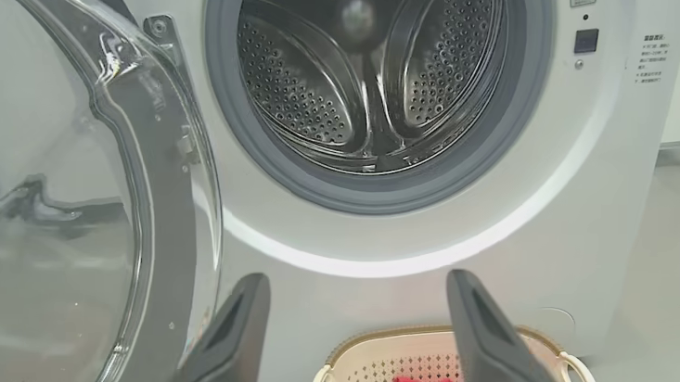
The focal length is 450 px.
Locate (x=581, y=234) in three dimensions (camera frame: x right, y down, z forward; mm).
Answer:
(288, 51, 530)

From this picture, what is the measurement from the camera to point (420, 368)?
588 millimetres

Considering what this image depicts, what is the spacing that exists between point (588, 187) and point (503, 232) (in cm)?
10.3

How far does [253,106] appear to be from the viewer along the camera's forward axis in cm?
48.6

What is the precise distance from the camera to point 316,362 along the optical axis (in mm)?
588

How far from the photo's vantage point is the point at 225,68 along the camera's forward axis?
1.503 ft

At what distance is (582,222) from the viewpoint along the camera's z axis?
52.1cm

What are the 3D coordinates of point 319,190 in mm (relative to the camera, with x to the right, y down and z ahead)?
(-22, 0, 519)

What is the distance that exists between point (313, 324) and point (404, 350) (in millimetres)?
126

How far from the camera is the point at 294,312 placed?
1.842ft

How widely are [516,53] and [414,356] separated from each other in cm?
38.5

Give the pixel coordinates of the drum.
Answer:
(373,36)

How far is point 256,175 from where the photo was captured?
1.672ft

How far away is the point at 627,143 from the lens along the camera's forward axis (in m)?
0.47

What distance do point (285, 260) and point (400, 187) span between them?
160 millimetres
